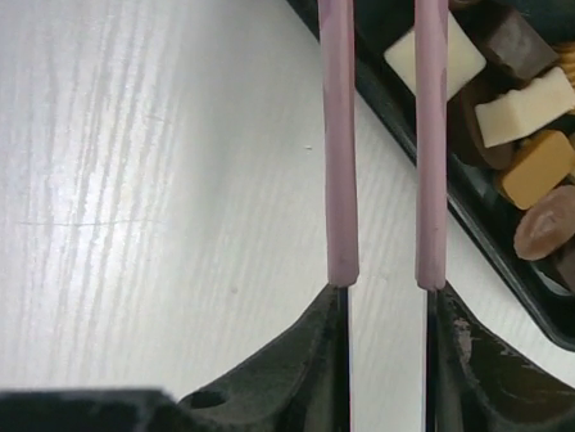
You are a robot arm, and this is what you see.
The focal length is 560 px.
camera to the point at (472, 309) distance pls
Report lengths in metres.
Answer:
0.242 m
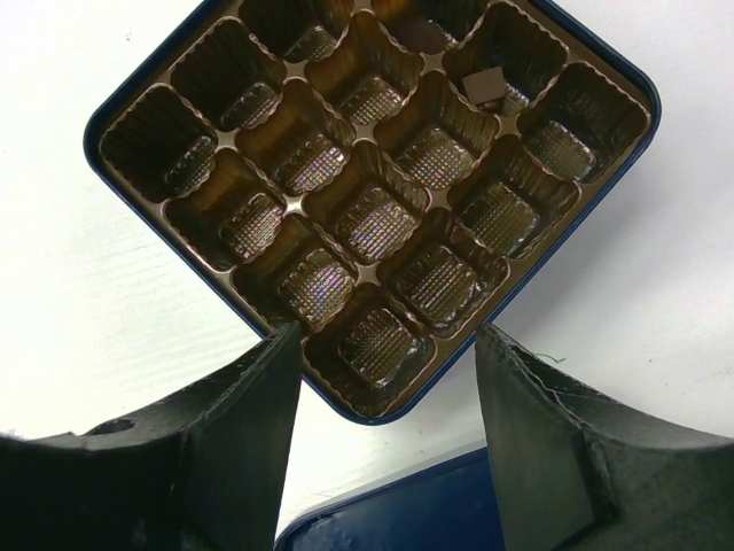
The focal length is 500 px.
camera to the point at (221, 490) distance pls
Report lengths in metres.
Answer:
0.080 m
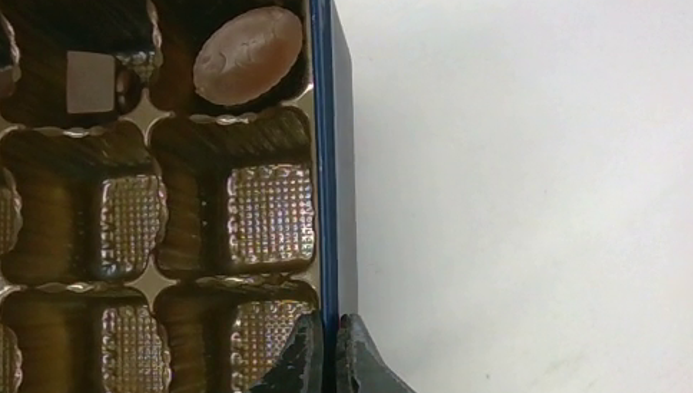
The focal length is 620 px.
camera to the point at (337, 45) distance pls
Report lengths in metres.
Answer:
0.167 m
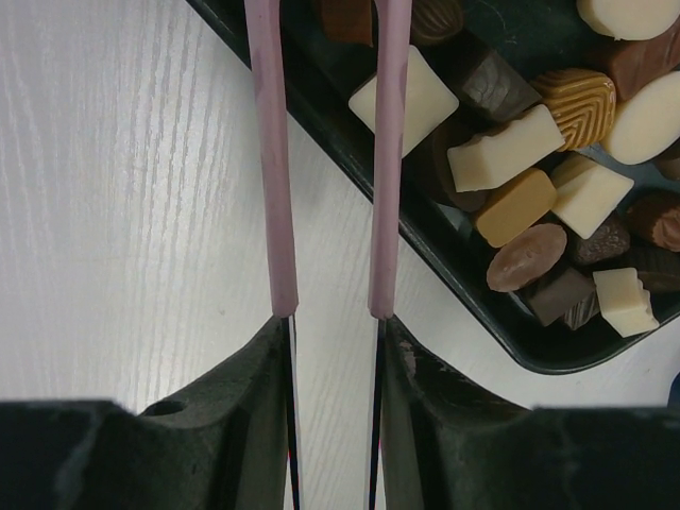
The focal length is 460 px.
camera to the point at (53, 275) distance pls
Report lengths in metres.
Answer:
0.178 m
